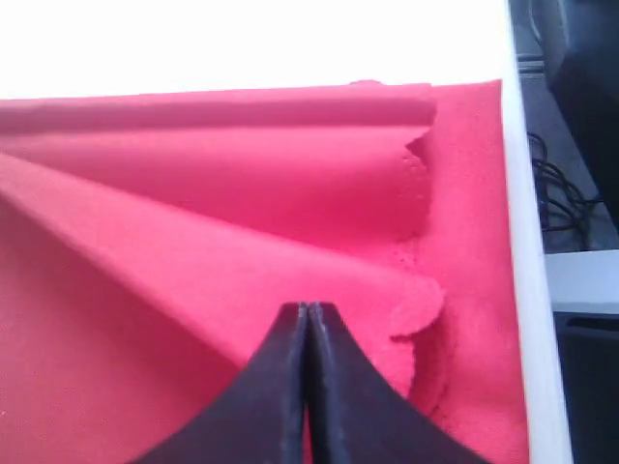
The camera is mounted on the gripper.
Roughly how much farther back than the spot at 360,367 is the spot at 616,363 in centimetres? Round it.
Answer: 24 cm.
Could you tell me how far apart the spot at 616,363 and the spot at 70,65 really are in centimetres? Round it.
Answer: 38 cm.
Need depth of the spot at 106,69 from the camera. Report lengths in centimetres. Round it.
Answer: 22 cm.
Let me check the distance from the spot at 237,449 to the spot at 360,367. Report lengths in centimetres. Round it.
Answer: 3 cm.
